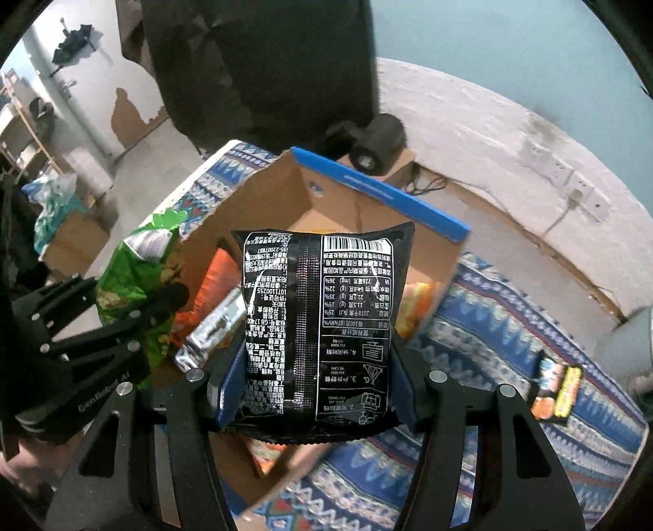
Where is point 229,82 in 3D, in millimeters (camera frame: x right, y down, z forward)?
(-176, -367, 391)

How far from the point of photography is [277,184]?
302 mm

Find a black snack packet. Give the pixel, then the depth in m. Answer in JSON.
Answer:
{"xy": [318, 319], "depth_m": 0.098}

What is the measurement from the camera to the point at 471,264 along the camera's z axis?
0.275m

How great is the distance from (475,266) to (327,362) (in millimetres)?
267

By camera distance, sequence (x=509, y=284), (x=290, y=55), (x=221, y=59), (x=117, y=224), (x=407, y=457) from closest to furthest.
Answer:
(x=407, y=457)
(x=509, y=284)
(x=221, y=59)
(x=290, y=55)
(x=117, y=224)

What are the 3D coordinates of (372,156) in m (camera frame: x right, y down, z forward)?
(0.167, -0.319, 0.685)

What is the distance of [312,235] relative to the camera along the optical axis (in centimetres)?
10.7

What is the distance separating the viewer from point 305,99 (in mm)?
542

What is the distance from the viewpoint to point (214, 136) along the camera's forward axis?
22.62 inches

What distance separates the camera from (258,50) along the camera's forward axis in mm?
367

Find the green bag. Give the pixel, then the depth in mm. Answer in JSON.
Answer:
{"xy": [135, 278], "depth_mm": 127}

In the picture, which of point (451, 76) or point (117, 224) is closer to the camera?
point (451, 76)

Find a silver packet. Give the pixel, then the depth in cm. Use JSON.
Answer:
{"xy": [212, 323], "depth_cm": 21.4}

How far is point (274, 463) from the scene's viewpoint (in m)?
0.182

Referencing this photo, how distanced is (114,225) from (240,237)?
1558mm

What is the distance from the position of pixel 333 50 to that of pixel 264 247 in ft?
2.168

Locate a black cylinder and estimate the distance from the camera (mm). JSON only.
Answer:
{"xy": [378, 141], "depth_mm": 688}

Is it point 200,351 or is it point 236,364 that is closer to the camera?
point 236,364

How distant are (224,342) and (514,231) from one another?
92.3cm

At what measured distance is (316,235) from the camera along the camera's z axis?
0.107 m
